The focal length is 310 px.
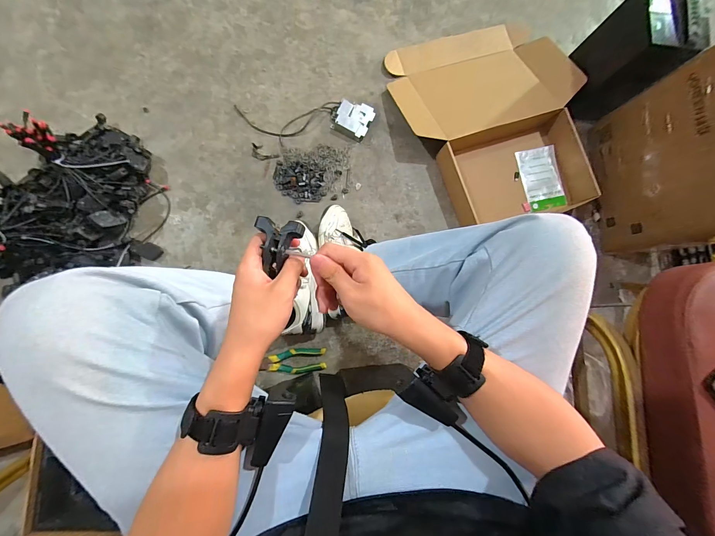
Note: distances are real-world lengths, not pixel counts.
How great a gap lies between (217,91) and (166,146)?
0.195 m

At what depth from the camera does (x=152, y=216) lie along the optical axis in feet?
2.504

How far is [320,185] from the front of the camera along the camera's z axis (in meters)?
0.805

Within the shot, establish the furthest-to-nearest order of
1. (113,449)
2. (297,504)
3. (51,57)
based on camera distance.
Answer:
1. (51,57)
2. (297,504)
3. (113,449)

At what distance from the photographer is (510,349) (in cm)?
35.0

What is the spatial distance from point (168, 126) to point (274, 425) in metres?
0.819

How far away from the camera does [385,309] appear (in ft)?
0.959

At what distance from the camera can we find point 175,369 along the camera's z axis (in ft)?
1.043

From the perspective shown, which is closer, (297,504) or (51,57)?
(297,504)

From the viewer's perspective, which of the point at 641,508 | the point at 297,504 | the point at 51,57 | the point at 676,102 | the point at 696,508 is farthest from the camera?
the point at 51,57

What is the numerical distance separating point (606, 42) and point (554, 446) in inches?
37.86

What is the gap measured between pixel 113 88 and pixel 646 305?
46.90 inches

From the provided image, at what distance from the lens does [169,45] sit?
0.798 metres

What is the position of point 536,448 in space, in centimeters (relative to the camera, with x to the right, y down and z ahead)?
(17.1, 17.3, 29.2)

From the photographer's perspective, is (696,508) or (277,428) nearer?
(277,428)

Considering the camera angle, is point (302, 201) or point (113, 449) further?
point (302, 201)

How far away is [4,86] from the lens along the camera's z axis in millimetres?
761

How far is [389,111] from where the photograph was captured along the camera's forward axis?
2.793 ft

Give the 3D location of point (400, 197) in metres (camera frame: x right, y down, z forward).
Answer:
(0.120, -0.195, 0.850)

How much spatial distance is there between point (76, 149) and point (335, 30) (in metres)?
0.720

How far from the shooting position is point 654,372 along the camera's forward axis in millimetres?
418

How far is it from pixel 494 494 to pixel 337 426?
19.4 centimetres

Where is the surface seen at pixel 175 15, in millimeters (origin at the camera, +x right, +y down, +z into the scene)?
(-483, -670, 814)
